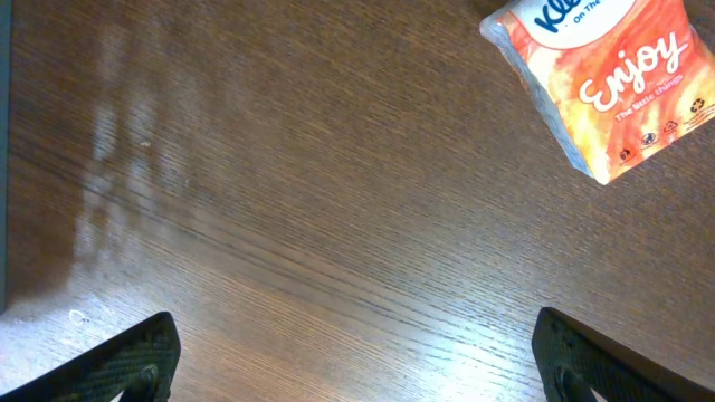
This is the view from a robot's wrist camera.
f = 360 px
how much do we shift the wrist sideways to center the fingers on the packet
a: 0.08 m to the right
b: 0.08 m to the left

a

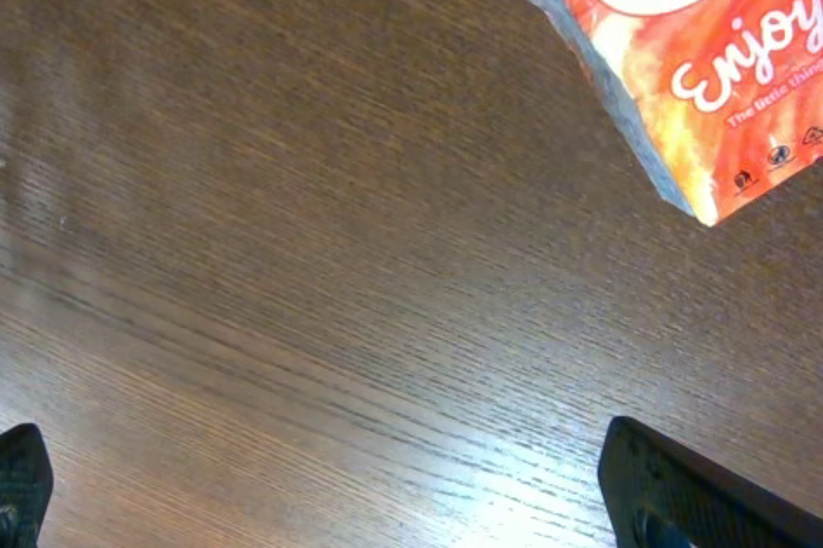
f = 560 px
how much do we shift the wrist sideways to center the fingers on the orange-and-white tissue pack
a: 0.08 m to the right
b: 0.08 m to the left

a

